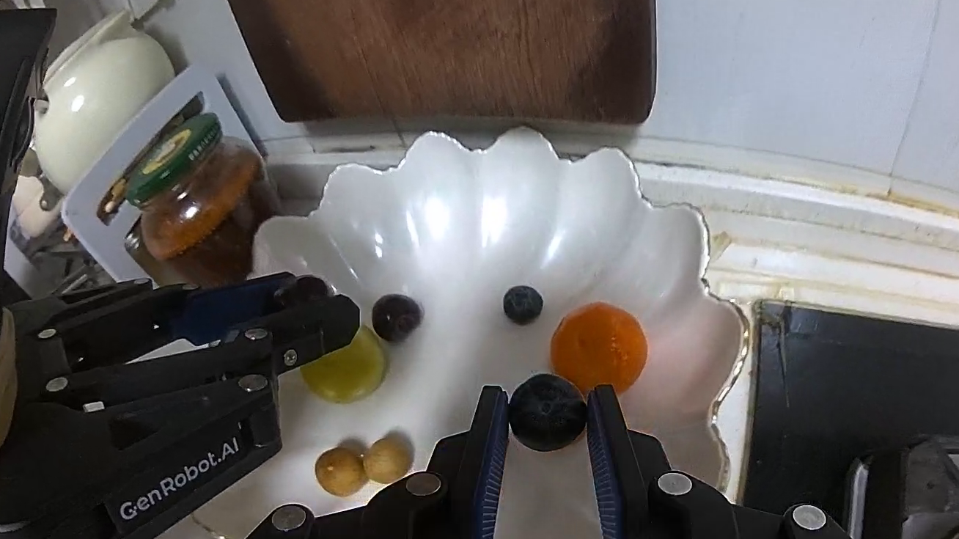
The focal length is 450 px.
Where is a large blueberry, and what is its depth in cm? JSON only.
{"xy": [545, 411], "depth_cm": 11.9}
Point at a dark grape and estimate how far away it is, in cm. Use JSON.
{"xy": [397, 317], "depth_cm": 24.3}
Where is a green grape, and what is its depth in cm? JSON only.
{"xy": [344, 368], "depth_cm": 21.3}
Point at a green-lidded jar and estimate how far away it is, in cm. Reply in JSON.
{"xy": [196, 213], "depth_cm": 21.0}
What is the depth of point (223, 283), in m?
0.241
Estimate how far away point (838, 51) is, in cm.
17.1
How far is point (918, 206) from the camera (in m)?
0.215
